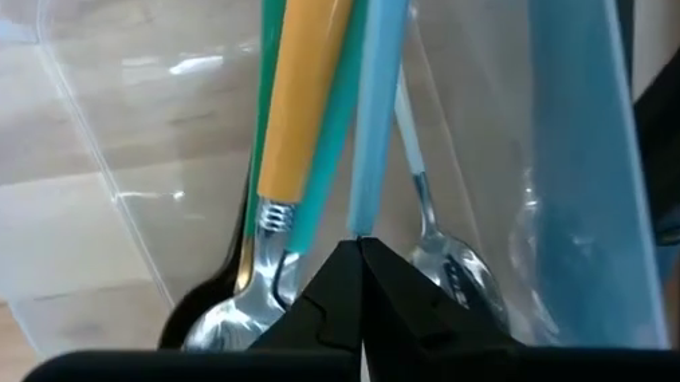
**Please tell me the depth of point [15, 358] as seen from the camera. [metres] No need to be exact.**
Roughly 0.17 metres

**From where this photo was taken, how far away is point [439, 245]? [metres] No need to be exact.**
Roughly 0.16 metres

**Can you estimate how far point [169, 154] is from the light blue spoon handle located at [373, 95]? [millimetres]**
Roughly 80 millimetres

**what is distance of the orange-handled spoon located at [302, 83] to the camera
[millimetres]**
Roughly 119 millimetres

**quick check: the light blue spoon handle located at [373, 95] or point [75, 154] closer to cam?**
The light blue spoon handle located at [373, 95]

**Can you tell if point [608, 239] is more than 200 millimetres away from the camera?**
No

